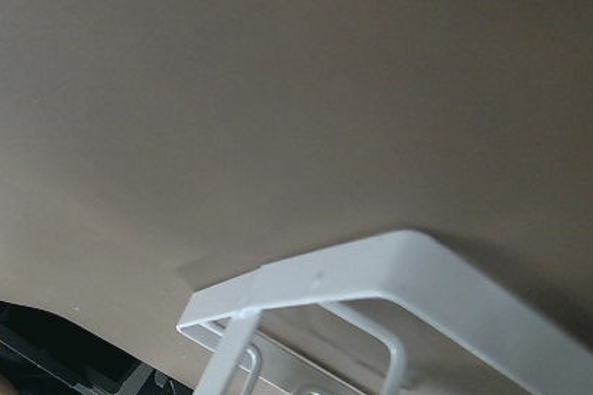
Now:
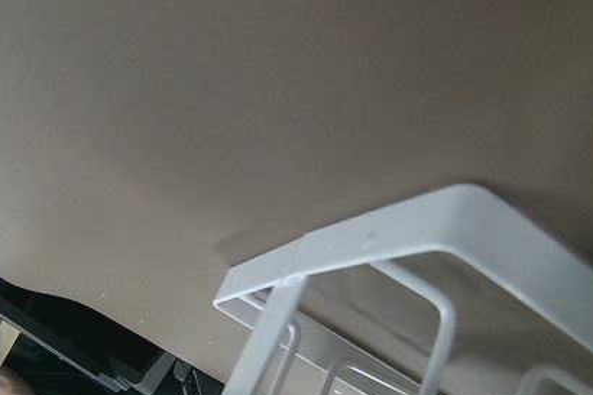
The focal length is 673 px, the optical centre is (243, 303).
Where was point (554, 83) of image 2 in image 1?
[484, 144]
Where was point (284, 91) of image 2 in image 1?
[227, 135]
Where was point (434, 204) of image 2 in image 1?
[378, 249]
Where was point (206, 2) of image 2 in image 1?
[142, 49]
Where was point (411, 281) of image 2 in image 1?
[359, 320]
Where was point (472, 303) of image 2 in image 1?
[425, 339]
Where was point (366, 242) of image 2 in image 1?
[315, 282]
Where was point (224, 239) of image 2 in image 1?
[186, 265]
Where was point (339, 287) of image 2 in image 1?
[299, 316]
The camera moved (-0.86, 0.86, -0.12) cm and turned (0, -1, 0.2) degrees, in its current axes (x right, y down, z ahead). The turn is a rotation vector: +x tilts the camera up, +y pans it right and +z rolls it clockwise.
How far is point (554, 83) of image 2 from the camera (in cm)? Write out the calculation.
In image 1: (484, 144)
Lens distortion: small
Corrected for the turn = (484, 144) rotated by (0, 1, -0.2) degrees = (497, 142)
Parallax in y = 142 - 83 = 59 px
Pixels from centre = 142 - 303 = -161 px
Depth = (focal length * move down - pixels from centre * move ahead) / parallax = (673 * 0.86 - (-161) * (-0.12)) / 59 = (578.78 - 19.32) / 59 = 559.46 / 59 = 9.5 cm
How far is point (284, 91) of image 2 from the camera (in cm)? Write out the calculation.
In image 1: (227, 135)
Lens distortion: small
Corrected for the turn = (227, 135) rotated by (0, 1, -0.2) degrees = (238, 135)
Parallax in x = 238 - 284 = -46 px
Pixels from centre = 238 - 243 = -5 px
Depth = (focal length * move right - pixels from centre * move ahead) / parallax = (673 * (-0.86) - (-5) * (-0.12)) / (-46) = (-578.78 - 0.6) / (-46) = -579.38 / (-46) = 12.6 cm
